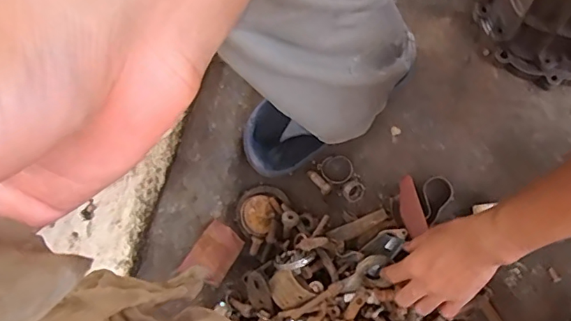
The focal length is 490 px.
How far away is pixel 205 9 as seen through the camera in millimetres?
146

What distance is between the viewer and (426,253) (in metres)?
0.478

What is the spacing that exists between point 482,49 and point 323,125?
0.318m

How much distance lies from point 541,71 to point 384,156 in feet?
0.792

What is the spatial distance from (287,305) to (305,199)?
5.53 inches

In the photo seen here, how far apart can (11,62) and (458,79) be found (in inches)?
25.61

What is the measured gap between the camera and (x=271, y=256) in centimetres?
64.0

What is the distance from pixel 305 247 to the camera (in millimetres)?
594

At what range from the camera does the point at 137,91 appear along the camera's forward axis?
0.136m

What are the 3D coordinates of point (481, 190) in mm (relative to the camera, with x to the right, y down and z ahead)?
(261, 40, 632)

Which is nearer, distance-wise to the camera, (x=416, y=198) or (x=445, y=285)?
(x=445, y=285)

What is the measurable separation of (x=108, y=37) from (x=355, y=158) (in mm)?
558

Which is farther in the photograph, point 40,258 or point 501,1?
point 501,1

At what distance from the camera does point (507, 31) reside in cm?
62.8

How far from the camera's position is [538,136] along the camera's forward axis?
0.641 metres

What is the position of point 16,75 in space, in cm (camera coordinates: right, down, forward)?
(-5.6, -1.8, 11.0)

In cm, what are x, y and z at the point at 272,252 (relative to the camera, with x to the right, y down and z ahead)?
(-1.5, 11.9, 63.9)

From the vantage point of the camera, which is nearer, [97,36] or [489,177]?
[97,36]

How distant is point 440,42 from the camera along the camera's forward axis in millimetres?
697

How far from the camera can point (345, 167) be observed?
660 mm

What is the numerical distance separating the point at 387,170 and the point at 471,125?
0.437ft

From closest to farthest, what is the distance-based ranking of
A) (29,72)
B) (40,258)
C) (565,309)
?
(29,72), (40,258), (565,309)

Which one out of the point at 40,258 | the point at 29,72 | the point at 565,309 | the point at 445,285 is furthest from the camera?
the point at 565,309
